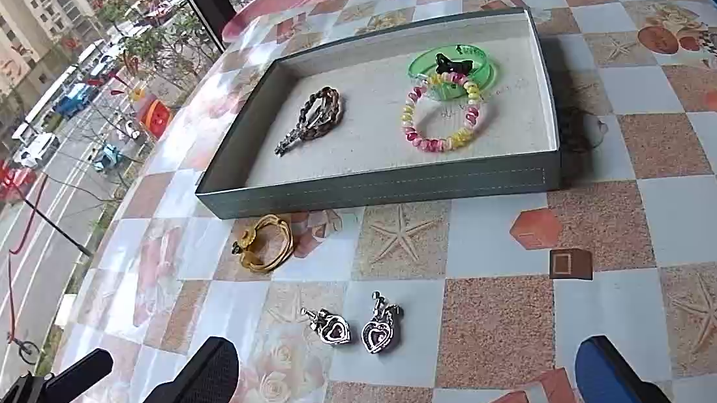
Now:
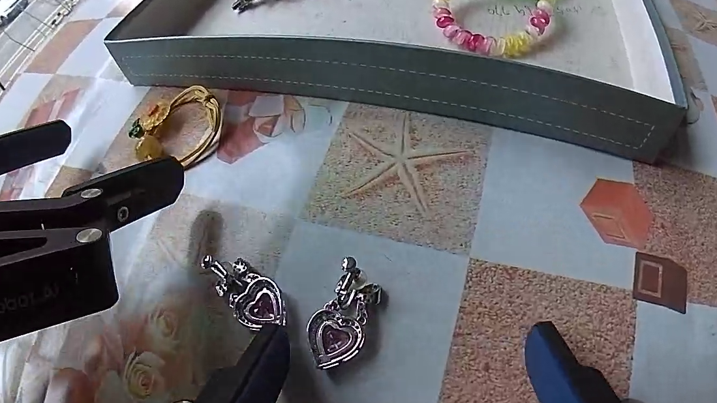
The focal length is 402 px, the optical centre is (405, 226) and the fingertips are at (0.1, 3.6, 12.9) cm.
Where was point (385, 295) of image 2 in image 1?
[401, 309]
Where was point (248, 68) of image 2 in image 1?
[299, 199]
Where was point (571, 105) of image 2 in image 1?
[493, 173]
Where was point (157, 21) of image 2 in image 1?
[225, 171]
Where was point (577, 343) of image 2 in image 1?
[515, 313]
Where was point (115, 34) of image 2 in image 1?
[200, 189]
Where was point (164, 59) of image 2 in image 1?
[242, 201]
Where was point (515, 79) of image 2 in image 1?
[456, 170]
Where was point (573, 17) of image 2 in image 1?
[502, 97]
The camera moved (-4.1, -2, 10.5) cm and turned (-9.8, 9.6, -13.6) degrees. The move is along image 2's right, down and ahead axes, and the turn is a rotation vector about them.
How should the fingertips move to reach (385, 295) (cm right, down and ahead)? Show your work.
Same point in image 1: (401, 309)
Lens distortion: small
With the camera's turn undone = (401, 309) rotated by (9.8, -9.6, 13.6) degrees = (323, 229)
Parallax in y = 229 - 295 = -66 px
Pixels from centre = 229 - 226 = 3 px
Depth = (focal length * move down - pixels from centre * move ahead) / parallax = (402 * (-2) - 3 * 10.5) / (-66) = (-804 - 31.5) / (-66) = -835.5 / (-66) = 12.7 cm
Right of the camera = (x - centre x) * depth / focal length = (385 - 405) * 12.7 / 402 = -0.6 cm
Down from the camera = (y - centre y) * depth / focal length = (295 - 226) * 12.7 / 402 = 2.2 cm
Offset = (right, down, depth) - fingertips = (-0.6, 2.2, 12.7) - (0.1, 3.6, 12.9) = (-0.7, -1.4, -0.2) cm
Between the fingers? maybe
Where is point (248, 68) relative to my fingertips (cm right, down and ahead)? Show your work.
Same point in image 1: (299, 199)
Lens distortion: too large to triangulate
Depth by eye ≈ 16.3 cm
Right of the camera ≈ -7.2 cm
Down from the camera ≈ -7.2 cm
Offset = (right, down, depth) - fingertips = (-7.2, -7.2, 16.3) - (0.1, 3.6, 12.9) = (-7.3, -10.8, 3.4) cm
Between the fingers? no
